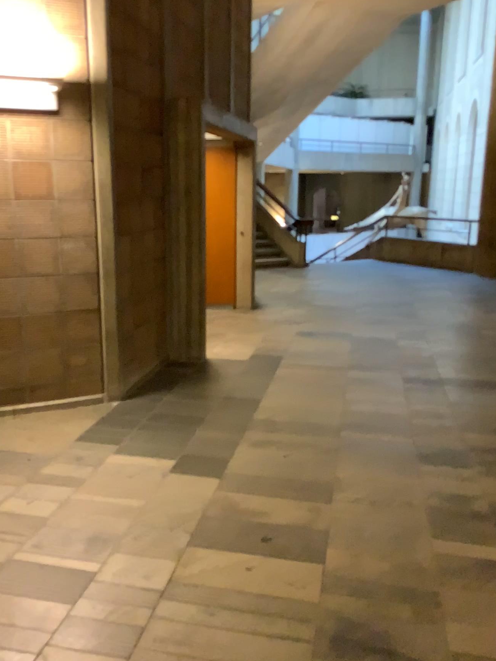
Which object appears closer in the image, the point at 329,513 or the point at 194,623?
the point at 194,623

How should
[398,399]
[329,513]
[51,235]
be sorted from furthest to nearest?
1. [398,399]
2. [51,235]
3. [329,513]

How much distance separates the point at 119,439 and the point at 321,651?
1998 mm

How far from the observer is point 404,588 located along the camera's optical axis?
2.42 m

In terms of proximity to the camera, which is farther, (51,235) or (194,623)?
(51,235)

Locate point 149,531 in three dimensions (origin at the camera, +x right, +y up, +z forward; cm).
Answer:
(-46, -92, 277)

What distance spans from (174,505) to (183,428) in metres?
0.97

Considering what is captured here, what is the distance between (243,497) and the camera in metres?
3.09

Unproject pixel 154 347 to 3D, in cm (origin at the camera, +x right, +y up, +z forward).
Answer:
(-76, -14, 489)

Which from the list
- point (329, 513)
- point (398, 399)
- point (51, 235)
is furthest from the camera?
point (398, 399)

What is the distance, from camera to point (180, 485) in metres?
3.19

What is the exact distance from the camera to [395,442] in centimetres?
381

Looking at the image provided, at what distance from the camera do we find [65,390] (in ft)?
14.0

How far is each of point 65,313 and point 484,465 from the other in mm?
2852

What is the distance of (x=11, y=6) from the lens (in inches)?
140

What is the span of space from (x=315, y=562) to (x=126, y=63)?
11.1 ft

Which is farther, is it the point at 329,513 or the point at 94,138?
the point at 94,138

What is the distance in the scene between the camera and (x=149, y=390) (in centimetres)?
461

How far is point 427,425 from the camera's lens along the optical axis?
13.5 ft

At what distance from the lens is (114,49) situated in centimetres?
395

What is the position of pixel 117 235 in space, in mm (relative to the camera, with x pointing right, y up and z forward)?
(-935, 677, 4255)

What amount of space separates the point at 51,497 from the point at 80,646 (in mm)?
1092

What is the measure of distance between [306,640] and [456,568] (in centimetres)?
78
